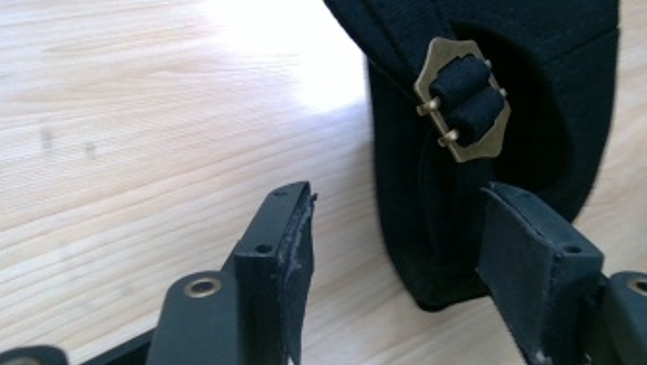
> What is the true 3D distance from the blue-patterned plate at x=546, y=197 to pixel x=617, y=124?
I'd need a view that shows the blue-patterned plate, and this one doesn't.
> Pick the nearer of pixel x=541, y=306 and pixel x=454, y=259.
Pixel x=541, y=306 is nearer the lens.
